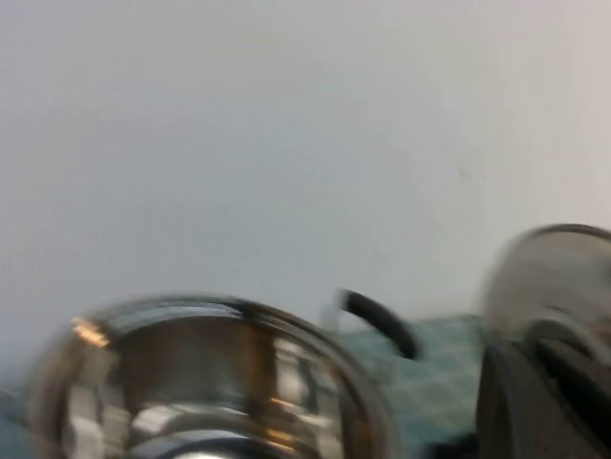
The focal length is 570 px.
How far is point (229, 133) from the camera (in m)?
0.57
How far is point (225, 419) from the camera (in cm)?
51.7
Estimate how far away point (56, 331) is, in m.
0.59
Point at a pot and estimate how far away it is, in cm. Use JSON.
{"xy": [170, 377], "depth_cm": 50.4}
